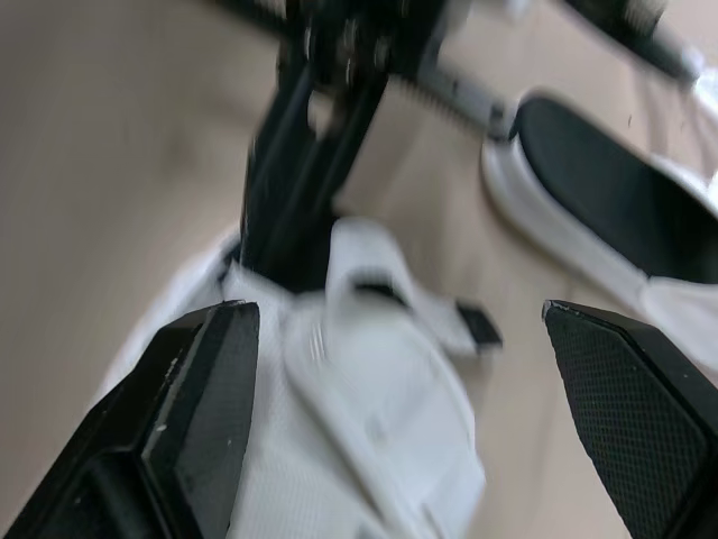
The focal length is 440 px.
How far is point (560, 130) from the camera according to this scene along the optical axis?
0.219 metres

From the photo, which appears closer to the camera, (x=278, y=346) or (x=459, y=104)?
(x=278, y=346)

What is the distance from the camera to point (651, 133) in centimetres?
30.7

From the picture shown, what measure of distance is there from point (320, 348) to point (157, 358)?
1.87 inches

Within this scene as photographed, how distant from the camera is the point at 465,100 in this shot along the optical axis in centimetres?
14.0

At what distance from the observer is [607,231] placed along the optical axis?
0.215 m

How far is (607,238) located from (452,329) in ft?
0.321

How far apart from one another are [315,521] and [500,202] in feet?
0.560

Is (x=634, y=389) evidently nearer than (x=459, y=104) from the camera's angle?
Yes

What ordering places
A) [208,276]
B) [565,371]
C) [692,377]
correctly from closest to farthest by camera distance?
1. [692,377]
2. [565,371]
3. [208,276]

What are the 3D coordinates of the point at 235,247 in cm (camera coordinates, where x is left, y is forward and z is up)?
(3.8, 13.1, 0.8)

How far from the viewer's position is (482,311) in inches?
8.02

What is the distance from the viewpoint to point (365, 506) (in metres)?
0.096

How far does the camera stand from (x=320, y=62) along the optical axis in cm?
12.6

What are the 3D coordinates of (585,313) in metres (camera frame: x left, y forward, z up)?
(-0.044, 0.087, -0.008)

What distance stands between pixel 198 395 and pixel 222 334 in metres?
0.014

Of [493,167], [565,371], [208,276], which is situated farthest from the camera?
[493,167]

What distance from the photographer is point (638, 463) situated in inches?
2.73

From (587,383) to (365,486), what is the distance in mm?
53

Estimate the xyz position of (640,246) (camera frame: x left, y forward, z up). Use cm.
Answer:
(-14.4, 22.6, 1.4)

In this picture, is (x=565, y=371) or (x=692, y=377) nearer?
(x=692, y=377)

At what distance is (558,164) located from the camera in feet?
0.687
